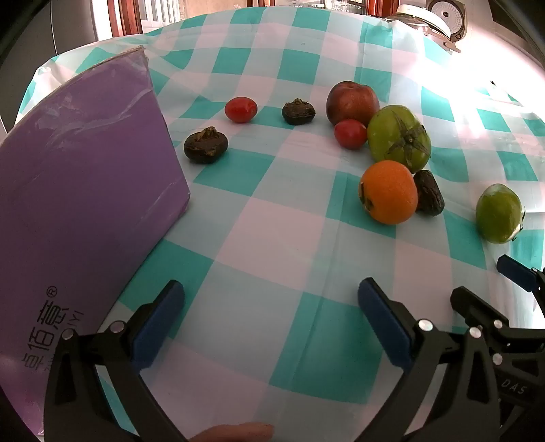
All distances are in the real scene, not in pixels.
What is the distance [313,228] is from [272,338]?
0.237ft

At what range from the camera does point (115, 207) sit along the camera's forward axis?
8.6cm

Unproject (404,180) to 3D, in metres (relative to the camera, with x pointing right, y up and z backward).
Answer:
(0.082, 0.027, -0.108)

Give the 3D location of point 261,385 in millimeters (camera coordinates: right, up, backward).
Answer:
(-5, -78, -80)

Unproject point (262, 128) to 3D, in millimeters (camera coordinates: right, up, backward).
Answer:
(-9, 106, -214)

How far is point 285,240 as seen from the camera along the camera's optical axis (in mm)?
129

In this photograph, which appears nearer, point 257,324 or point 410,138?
point 257,324

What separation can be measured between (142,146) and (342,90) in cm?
19.5

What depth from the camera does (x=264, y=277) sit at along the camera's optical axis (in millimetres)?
115

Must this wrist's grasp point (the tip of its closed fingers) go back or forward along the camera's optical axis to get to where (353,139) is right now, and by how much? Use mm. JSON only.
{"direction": "forward", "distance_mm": 44}

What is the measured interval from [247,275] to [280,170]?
9.3cm

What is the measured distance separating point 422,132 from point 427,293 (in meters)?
0.125

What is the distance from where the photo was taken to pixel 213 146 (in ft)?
0.548

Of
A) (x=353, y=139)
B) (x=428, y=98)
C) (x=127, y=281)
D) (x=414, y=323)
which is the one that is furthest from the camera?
(x=428, y=98)

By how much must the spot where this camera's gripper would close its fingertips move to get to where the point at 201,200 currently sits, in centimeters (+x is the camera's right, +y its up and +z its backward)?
(-5.1, 5.3, -2.0)

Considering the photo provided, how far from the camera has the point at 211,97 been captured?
264 mm

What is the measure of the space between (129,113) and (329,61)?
28.1cm

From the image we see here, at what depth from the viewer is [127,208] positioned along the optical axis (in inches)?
3.67

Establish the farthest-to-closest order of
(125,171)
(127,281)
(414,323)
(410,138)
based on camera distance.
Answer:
(410,138) → (127,281) → (125,171) → (414,323)

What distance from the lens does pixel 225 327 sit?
0.098 meters

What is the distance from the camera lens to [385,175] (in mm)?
111

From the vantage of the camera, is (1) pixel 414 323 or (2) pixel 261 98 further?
(2) pixel 261 98

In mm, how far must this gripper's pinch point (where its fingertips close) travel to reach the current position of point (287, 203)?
54

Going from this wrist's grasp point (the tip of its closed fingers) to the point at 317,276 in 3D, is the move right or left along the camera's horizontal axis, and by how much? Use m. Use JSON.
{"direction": "right", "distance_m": 0.027}

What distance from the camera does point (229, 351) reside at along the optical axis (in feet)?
0.297

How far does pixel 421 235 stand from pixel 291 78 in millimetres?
257

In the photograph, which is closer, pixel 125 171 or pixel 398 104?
pixel 125 171
